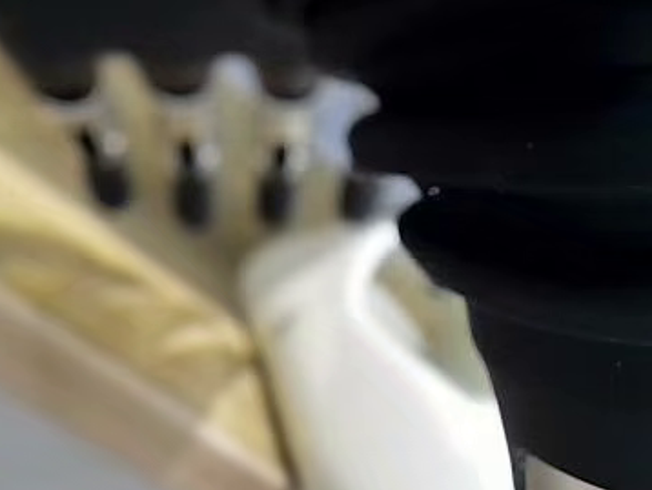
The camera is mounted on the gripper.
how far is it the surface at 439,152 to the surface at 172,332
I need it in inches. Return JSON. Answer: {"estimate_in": 5.6}
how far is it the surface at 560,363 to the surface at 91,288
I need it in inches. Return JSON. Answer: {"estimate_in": 5.6}
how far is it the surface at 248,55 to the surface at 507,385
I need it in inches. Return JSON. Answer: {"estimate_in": 2.8}
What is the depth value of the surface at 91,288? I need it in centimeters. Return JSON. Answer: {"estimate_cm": 17.6}
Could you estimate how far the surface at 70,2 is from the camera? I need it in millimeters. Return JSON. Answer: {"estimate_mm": 88}
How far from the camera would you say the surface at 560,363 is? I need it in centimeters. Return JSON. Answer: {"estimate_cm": 8.6}
